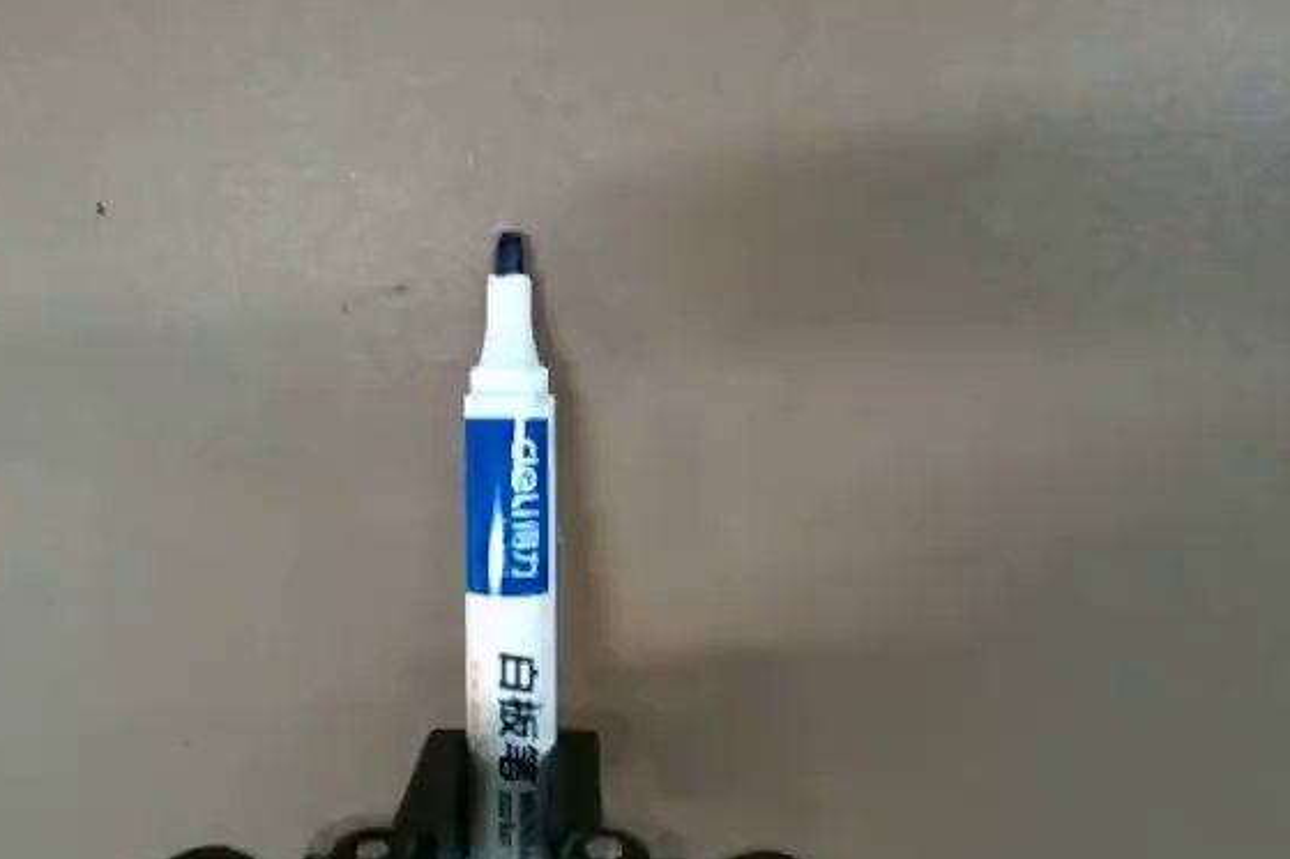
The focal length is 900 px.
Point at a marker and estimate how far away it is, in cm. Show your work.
Location: (507, 401)
Opposite edges: (465, 631), (553, 630)
Size in pixels = sqrt((553 - 465)^2 + (631 - 630)^2) = 88 px
Physical size: about 1.4 cm
Depth = focal length * physical size / size in pixels = 900 * 1.4 / 88 = 14.3 cm
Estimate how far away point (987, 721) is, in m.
0.153
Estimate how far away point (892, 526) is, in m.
0.147
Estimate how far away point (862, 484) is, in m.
0.146
